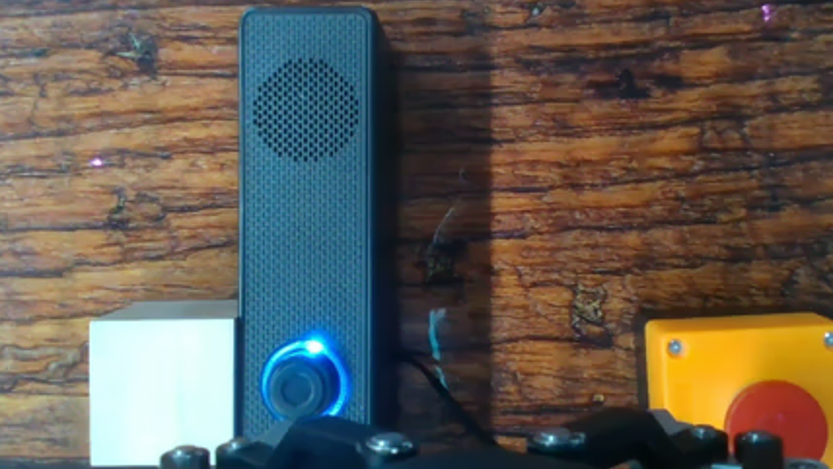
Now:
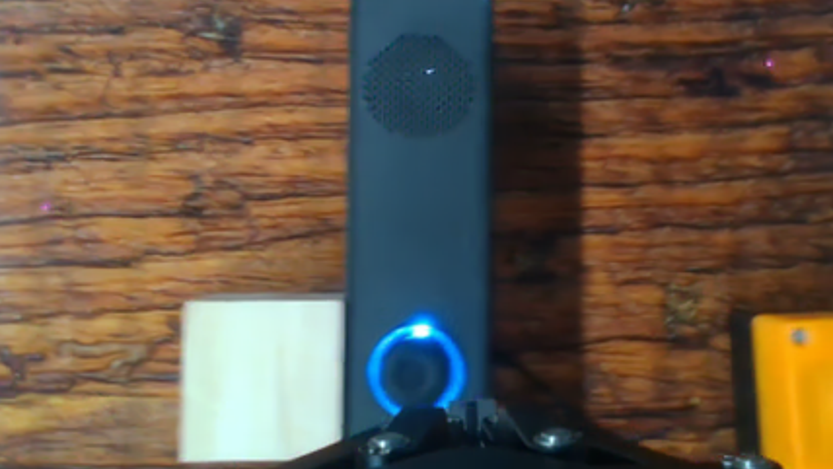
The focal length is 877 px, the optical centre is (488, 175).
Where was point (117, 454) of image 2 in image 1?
[57, 447]
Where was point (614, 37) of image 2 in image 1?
[523, 42]
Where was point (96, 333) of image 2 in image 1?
[34, 338]
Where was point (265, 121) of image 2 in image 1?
[182, 136]
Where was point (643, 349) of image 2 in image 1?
[550, 348]
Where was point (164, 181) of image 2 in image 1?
[90, 196]
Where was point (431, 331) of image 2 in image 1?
[319, 347]
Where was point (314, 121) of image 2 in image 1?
[229, 135]
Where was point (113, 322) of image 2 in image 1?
[49, 327]
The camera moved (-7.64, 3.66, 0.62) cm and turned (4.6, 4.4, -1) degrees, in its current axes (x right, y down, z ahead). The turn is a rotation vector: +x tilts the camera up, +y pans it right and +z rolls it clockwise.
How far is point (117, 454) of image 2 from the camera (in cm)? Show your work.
In image 1: (57, 447)
Lens distortion: small
With the camera's turn undone = (57, 447) rotated by (-4.6, -4.4, 1) degrees = (-50, 531)
Disparity in x = -50 - 117 = -167 px
Pixels from centre = -50 - 488 = -538 px
Depth = (focal length * move right - pixels from centre * move ahead) / disparity = (877 * (-7.64) - (-538) * 0.62) / (-167) = (-6700.28 - (-333.56)) / (-167) = -6366.72 / (-167) = 38.1 cm
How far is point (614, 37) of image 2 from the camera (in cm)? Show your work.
In image 1: (523, 42)
Lens distortion: small
With the camera's turn undone = (523, 42) rotated by (-4.6, -4.4, 1) degrees = (457, 113)
Disparity in x = 457 - 614 = -157 px
Pixels from centre = 457 - 488 = -31 px
Depth = (focal length * move right - pixels from centre * move ahead) / disparity = (877 * (-7.64) - (-31) * 0.62) / (-157) = (-6700.28 - (-19.22)) / (-157) = -6681.06 / (-157) = 42.6 cm
